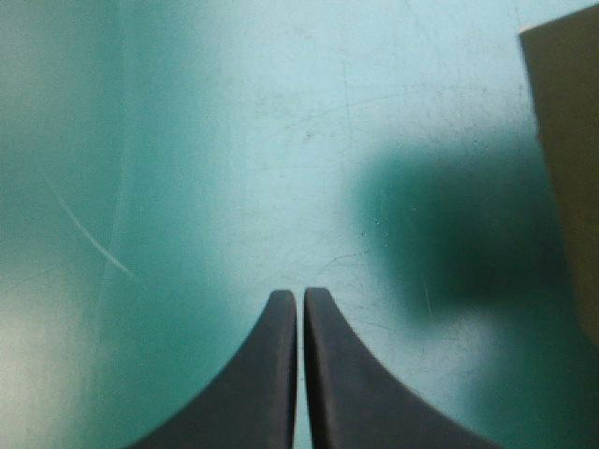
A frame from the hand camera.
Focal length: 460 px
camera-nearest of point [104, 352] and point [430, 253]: point [104, 352]
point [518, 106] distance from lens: 351 mm
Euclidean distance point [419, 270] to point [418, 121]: 106 mm
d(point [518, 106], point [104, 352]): 331 mm
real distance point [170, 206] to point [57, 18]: 140 mm
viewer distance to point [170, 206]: 291 mm
